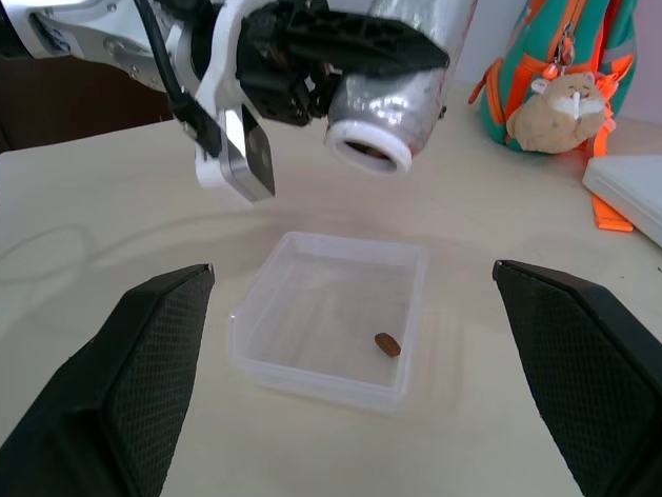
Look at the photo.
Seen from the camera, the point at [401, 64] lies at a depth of 189 mm.
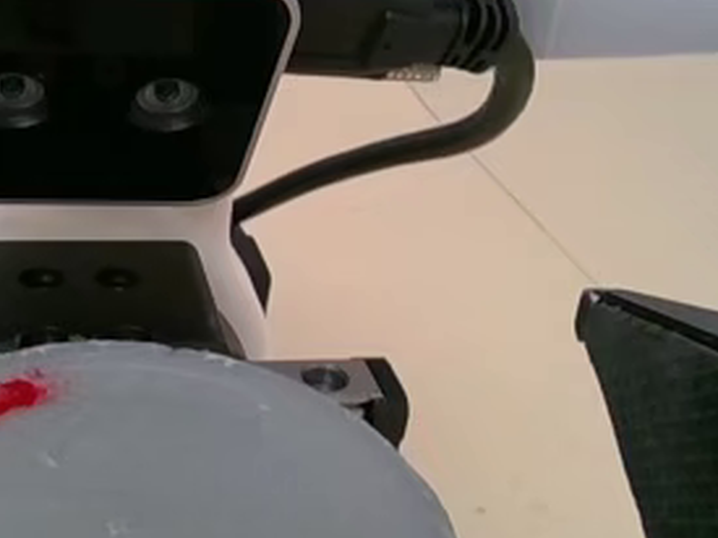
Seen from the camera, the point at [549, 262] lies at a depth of 523 mm.
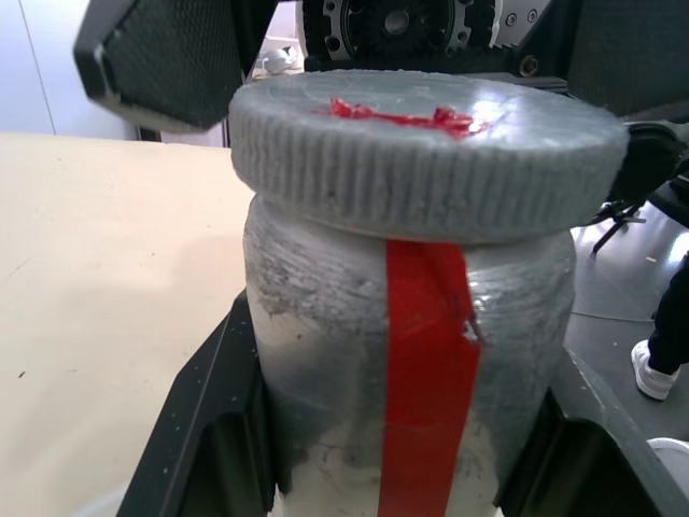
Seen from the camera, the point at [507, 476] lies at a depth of 64 mm.
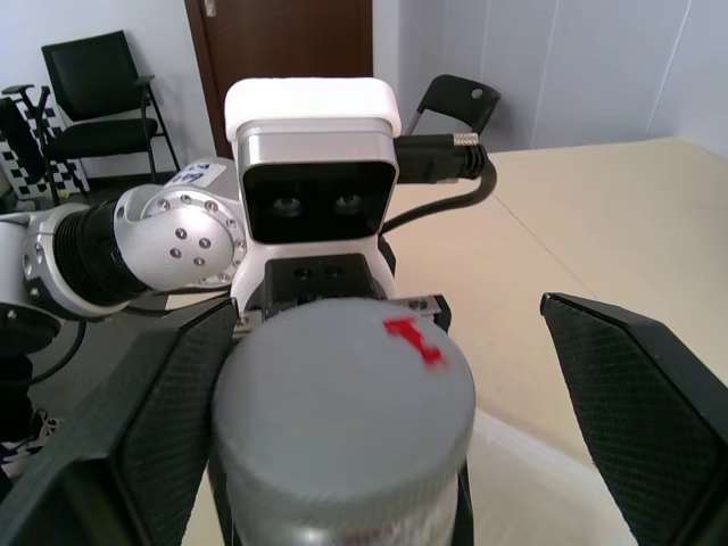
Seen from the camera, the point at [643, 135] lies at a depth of 847 mm.
